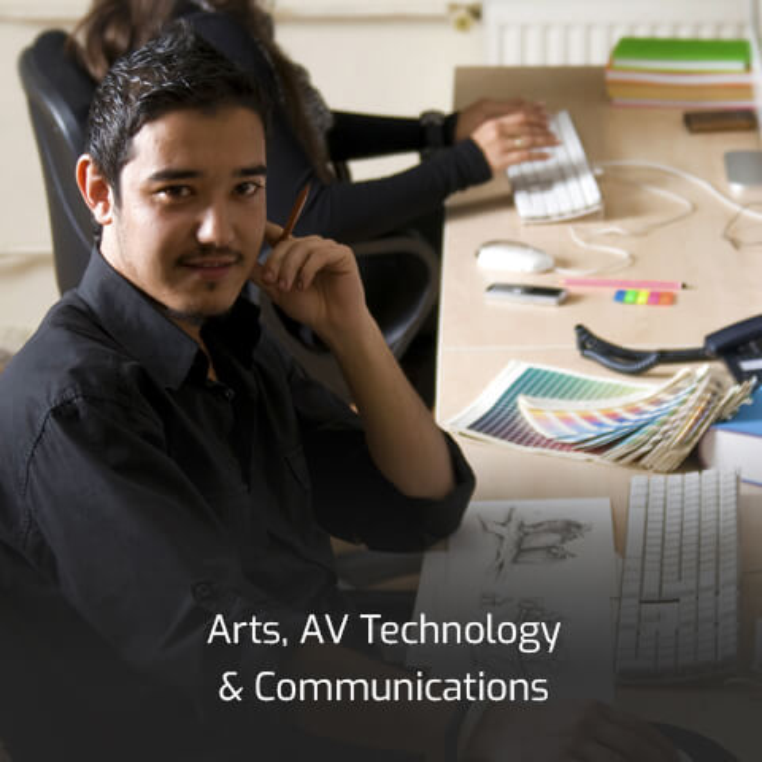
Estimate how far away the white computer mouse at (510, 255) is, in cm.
305.2
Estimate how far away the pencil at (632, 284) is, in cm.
298.6
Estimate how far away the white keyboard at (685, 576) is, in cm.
237.8
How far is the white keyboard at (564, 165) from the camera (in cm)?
328.4
